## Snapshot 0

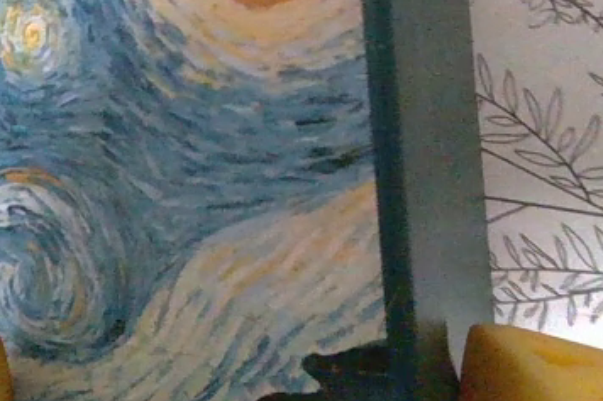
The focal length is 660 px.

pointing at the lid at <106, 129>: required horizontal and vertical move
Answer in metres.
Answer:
Slide 0.017 metres left and 0.033 metres up.
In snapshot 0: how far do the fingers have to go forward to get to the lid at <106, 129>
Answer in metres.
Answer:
I'd say 0.008 metres.
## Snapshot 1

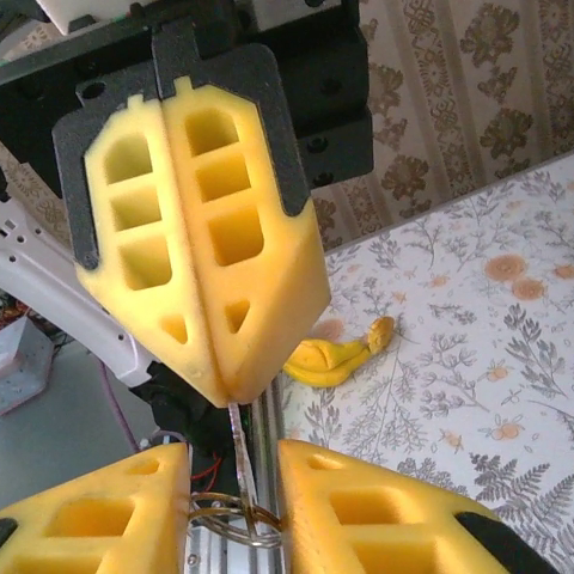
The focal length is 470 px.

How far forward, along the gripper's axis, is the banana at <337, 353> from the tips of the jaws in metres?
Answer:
0.329 metres ahead.
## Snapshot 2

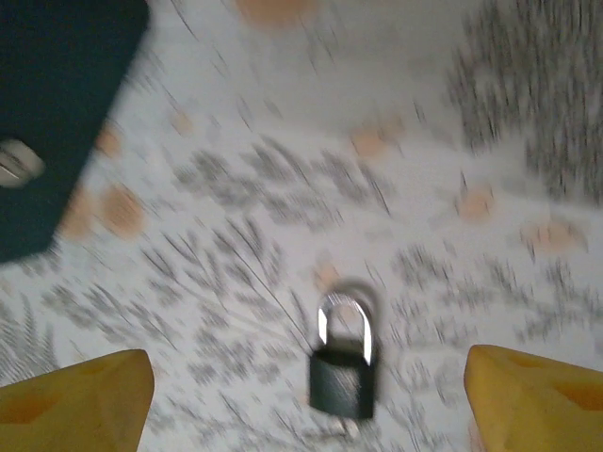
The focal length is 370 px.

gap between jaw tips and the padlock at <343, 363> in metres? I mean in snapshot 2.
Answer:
About 0.075 metres straight-line.
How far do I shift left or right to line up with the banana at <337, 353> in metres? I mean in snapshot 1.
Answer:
0.113 metres right, more or less.
